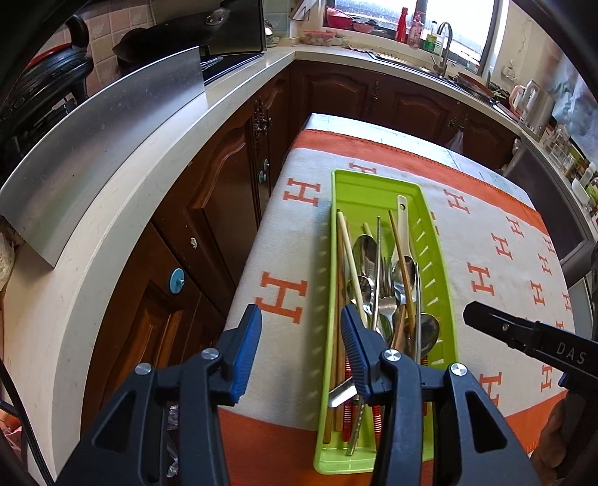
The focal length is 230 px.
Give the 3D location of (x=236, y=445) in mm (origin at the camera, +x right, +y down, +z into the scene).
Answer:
(-53, 164, 140)

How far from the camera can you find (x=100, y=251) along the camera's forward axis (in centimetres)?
12.8

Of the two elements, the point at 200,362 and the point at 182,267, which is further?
the point at 182,267

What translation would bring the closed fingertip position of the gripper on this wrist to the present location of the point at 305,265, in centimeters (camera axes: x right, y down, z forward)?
(0.8, -2.1, 10.8)

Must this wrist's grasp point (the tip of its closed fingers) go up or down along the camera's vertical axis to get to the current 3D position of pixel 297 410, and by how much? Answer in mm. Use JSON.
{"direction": "down", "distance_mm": 99}

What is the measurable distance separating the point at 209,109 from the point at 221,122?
0.038 m

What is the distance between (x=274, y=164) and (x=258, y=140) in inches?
8.28

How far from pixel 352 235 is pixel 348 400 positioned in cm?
17.6

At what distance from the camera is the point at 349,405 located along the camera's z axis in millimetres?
160

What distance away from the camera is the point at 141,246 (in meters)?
0.207

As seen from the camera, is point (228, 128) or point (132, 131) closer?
point (132, 131)

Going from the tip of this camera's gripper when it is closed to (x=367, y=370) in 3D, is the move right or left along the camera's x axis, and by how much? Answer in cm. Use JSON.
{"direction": "right", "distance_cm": 2.5}

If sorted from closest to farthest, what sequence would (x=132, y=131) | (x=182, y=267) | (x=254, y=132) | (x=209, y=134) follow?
(x=132, y=131), (x=209, y=134), (x=182, y=267), (x=254, y=132)

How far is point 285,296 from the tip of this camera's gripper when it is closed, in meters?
0.090

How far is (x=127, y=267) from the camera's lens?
0.611 feet

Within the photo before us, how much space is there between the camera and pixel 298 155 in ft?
1.129

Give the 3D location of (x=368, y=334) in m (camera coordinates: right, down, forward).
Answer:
(0.031, 0.035, 0.092)

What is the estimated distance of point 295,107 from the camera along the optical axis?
0.815m

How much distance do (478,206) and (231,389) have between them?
455 mm

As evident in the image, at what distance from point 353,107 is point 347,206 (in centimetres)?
72.9

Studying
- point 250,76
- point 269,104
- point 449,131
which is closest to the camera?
point 250,76

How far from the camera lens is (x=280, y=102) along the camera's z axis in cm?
65.5

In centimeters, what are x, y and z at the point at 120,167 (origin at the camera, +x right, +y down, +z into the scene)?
(-18.9, -9.1, 17.9)

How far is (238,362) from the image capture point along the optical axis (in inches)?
3.13

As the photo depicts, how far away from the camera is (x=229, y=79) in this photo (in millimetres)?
333

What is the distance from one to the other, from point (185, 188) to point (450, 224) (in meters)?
0.384

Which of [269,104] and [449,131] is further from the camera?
[449,131]
